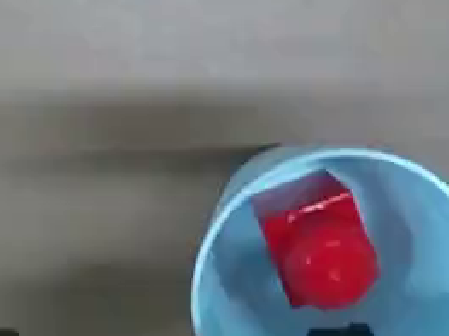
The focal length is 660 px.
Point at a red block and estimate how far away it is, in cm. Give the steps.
Location: (321, 244)
Opposite edges: (301, 199), (343, 307)
Size in the image = sqrt((343 - 301)^2 + (307 - 199)^2) = 116 px
Actual size ≈ 3.5 cm
Distance from the camera = focal length * actual size / size in the image = 660 * 3.5 / 116 = 19.9 cm
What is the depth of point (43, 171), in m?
0.241
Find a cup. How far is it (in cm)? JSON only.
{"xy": [429, 299], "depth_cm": 19.0}
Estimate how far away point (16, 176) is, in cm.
24.1
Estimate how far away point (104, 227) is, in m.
0.245
